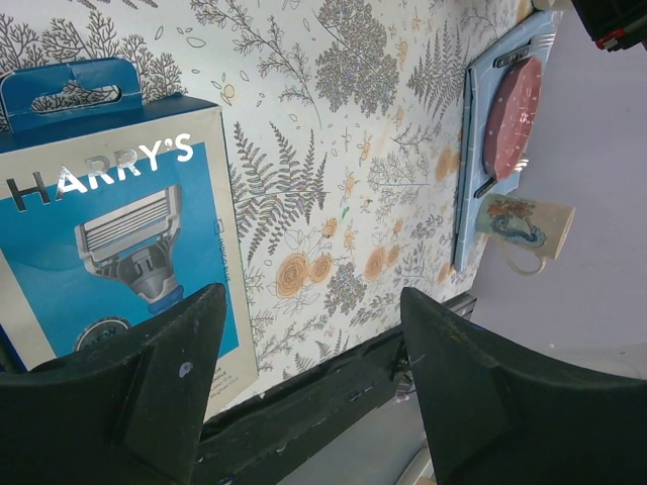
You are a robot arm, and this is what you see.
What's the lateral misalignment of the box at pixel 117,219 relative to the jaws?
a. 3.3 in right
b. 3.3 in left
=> b
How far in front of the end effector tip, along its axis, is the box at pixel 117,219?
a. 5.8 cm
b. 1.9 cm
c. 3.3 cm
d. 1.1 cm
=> c
